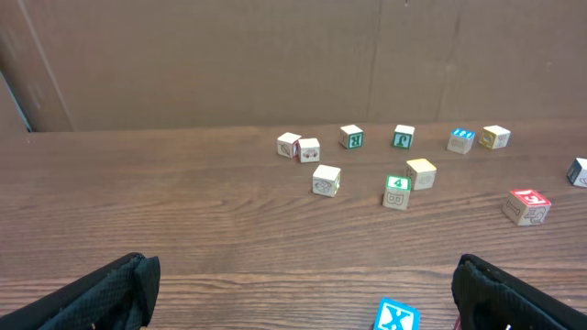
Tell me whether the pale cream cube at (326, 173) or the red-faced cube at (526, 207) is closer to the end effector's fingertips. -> That's the pale cream cube.
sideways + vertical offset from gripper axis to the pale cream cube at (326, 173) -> Move 0.043 m to the right and 0.111 m down.
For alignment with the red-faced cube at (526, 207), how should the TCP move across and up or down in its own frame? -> Aligning the claw with the red-faced cube at (526, 207) in the tool frame takes 0.262 m to the right and 0.117 m down.
